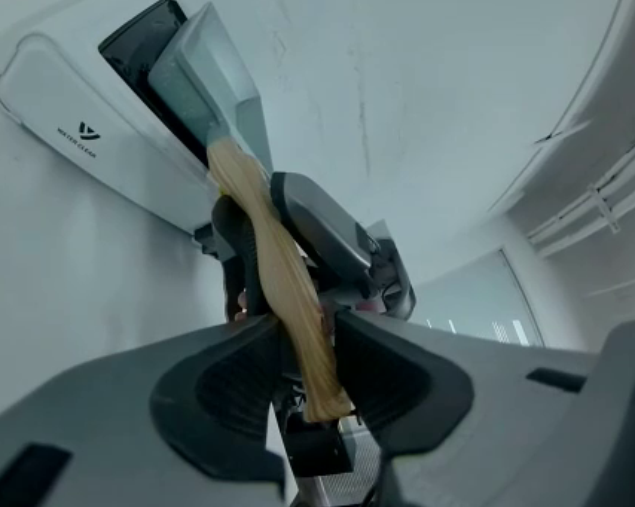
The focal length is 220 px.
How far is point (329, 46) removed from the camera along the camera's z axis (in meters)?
0.28

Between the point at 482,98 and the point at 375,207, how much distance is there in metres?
0.55

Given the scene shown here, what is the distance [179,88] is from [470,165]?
108.0 cm

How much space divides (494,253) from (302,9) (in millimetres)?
2606

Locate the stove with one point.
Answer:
(66, 116)

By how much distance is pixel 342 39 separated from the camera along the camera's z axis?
27.2 cm

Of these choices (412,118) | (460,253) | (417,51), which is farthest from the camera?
(460,253)

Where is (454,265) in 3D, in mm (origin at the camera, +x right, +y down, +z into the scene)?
(1346, 157, 2083)

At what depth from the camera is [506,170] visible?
101.5 centimetres

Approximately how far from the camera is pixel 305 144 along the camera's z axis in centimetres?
48.5

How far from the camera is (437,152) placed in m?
0.67

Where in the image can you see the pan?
[205, 72]

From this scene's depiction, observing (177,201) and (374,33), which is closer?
(177,201)

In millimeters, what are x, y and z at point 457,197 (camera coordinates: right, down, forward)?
(772, -282, 1105)

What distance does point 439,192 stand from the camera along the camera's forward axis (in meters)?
0.97

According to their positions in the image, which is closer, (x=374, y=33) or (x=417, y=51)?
(x=374, y=33)

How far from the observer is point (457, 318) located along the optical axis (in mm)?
2055

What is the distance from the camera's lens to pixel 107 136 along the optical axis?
93 mm

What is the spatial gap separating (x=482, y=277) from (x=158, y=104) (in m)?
2.63
